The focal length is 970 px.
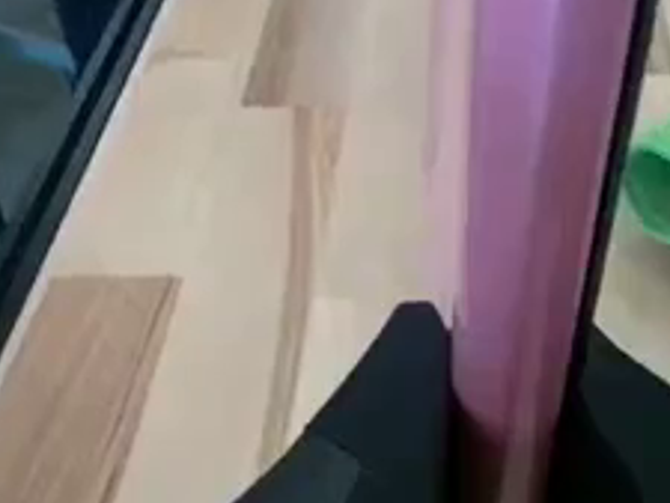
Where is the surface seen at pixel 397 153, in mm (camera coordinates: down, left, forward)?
(-37, -24, 364)

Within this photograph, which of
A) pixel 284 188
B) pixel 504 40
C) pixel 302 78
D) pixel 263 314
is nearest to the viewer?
pixel 504 40

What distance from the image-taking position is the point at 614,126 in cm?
6.6

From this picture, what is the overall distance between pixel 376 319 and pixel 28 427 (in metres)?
0.107

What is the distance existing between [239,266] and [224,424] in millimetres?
63

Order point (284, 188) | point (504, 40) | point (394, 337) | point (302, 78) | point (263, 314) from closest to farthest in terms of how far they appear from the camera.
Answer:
1. point (504, 40)
2. point (394, 337)
3. point (263, 314)
4. point (284, 188)
5. point (302, 78)

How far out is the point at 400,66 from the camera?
1.325ft

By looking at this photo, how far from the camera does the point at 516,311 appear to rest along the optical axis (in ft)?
0.242

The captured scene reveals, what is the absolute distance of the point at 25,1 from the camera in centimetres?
202.3

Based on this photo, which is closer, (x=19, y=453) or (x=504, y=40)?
(x=504, y=40)

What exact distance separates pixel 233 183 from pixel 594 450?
11.58 inches

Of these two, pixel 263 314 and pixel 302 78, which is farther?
pixel 302 78

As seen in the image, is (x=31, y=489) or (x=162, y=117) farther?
(x=162, y=117)

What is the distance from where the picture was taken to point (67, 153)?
0.379 m

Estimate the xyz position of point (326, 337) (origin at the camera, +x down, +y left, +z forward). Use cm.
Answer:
(2.6, 0.2, 30.4)

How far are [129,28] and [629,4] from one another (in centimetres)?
40.9

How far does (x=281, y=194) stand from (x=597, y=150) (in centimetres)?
29.0

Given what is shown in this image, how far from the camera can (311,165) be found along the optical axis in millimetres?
363

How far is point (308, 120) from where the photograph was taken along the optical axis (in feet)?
1.255

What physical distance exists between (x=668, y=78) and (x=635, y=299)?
120mm

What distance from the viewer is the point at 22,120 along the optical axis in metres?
1.900

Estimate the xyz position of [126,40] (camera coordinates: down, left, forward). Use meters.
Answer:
(-0.095, 0.092, 0.435)

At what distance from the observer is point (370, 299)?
0.313m
